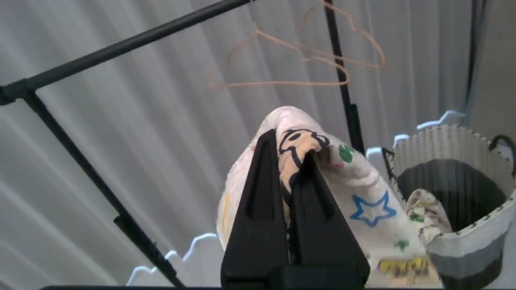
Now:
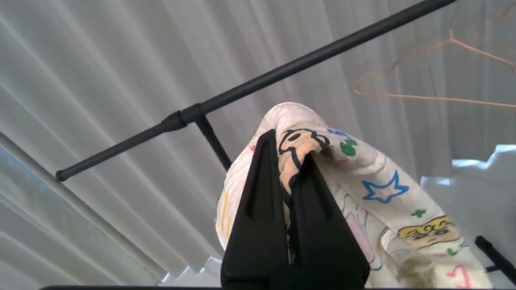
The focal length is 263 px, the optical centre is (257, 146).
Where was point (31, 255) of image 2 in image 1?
out of view
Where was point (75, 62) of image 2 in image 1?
out of view
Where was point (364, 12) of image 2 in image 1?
[236, 29]
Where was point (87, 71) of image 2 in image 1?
out of view
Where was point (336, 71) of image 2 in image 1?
[220, 81]
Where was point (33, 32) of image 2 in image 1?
out of view
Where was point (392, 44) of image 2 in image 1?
[265, 58]
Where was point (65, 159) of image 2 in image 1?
out of view
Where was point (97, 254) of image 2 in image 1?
out of view
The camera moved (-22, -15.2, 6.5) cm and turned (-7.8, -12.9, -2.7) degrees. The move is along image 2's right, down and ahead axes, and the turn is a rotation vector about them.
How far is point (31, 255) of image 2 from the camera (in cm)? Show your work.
Match in image 1: out of view, so can't triangulate
Depth ~ 147.7 cm
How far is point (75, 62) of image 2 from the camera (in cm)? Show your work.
Match in image 1: out of view, so can't triangulate
Depth ~ 98.1 cm
